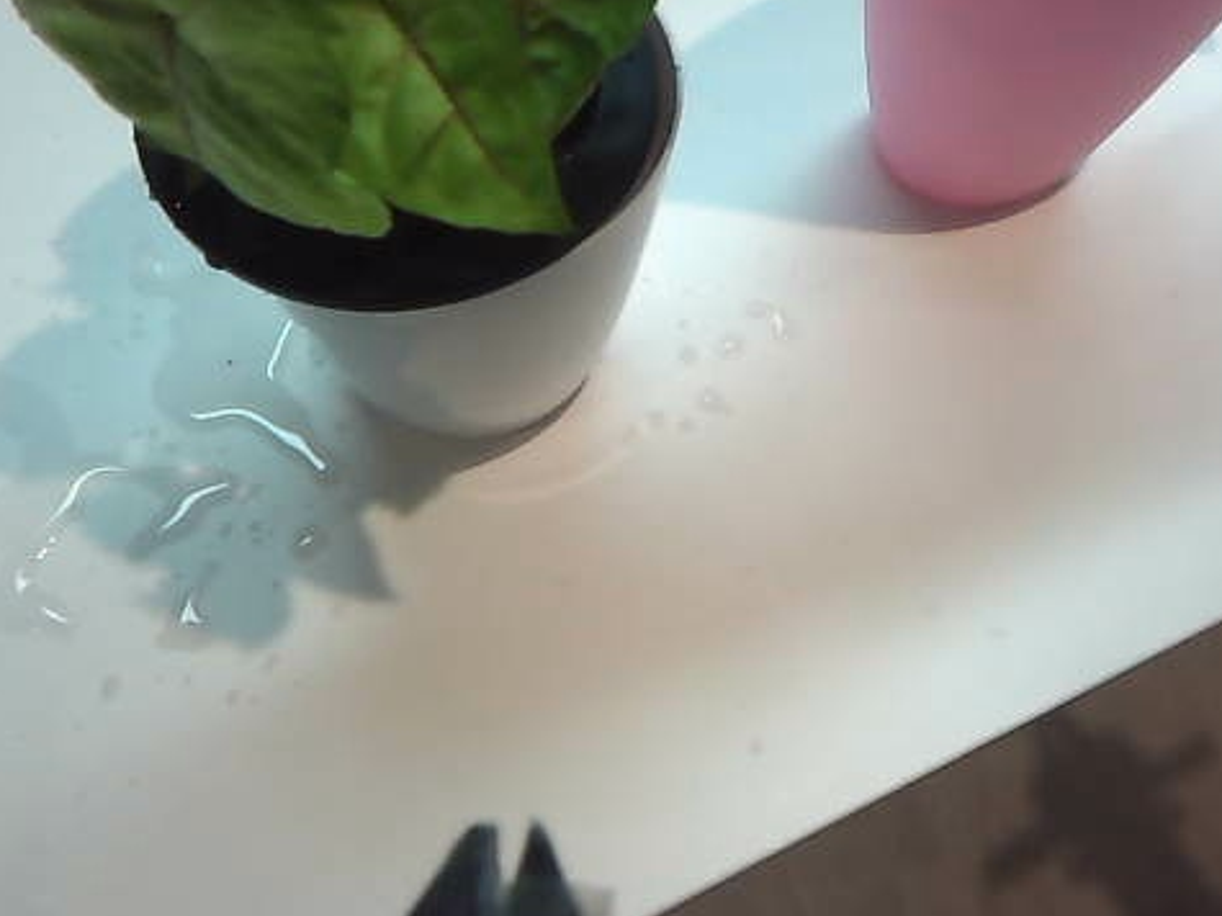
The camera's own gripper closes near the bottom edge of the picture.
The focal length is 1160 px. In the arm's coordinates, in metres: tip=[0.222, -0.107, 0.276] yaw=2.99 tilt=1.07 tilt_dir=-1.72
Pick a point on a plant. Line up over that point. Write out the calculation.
Plant: at (353, 1)
Going straight down, the gripper lands: below the picture
Error right in the picture ≈ -0.037 m
Error up in the picture ≈ 0.139 m
Picture right, in the arm's axes = (cos(yaw), sin(yaw)) = (cos(2.99), sin(2.99)) = (-0.989, 0.151)
Picture up, in the arm's axes = (-sin(yaw), cos(yaw)) = (-0.151, -0.989)
Move = error right · picture right + error up · picture up = -0.037 · (-0.989, 0.151) + 0.139 · (-0.151, -0.989) = (0.016, -0.143) m
New position = tip + move = (0.222, -0.107) + (0.016, -0.143) = (0.238, -0.250) m
Length of the move = √(0.016² + (-0.143)²) = 0.144 m
Already lined up (within 0.02 m)? 0.144 ≥ 0.02, so no
